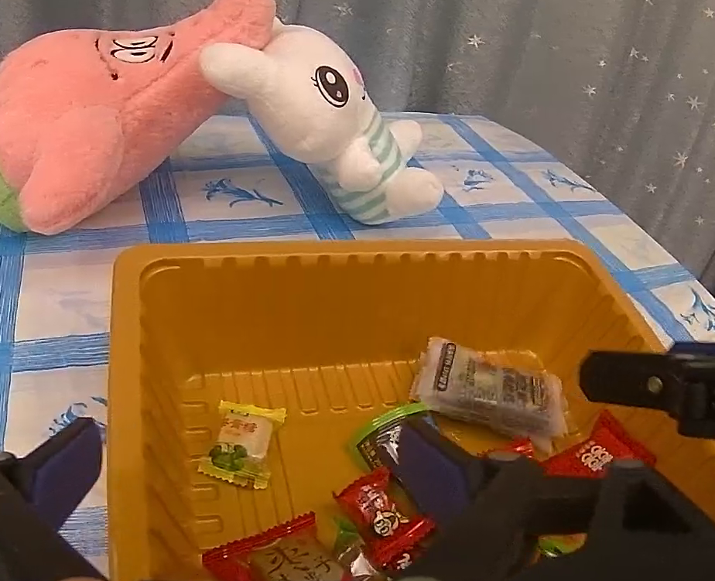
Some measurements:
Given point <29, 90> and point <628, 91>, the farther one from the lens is point <628, 91>.
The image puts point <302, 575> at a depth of 0.19m.
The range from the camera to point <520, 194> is 0.53m.
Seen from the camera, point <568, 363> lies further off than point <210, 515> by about 0.10m.
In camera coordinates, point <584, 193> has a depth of 0.57m.
